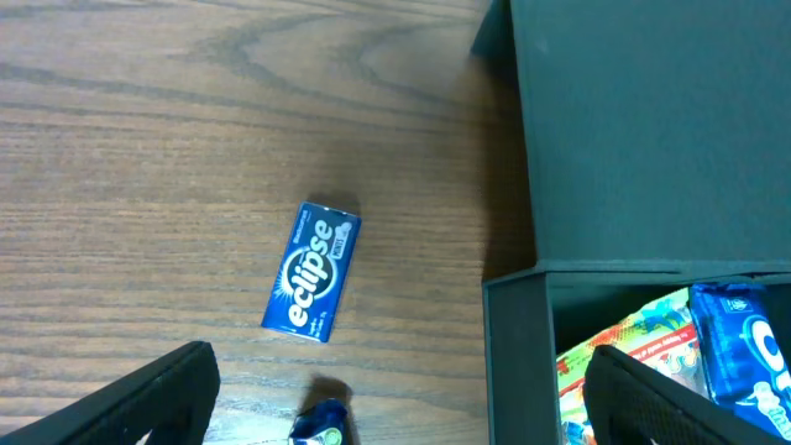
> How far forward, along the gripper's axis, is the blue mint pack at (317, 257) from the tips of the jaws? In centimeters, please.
About 13.2 cm
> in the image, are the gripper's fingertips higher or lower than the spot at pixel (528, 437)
Higher
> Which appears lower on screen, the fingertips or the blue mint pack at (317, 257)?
The fingertips
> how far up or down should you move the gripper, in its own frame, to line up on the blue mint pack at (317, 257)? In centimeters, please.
5.0 cm down
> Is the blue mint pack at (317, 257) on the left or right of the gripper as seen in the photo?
Left
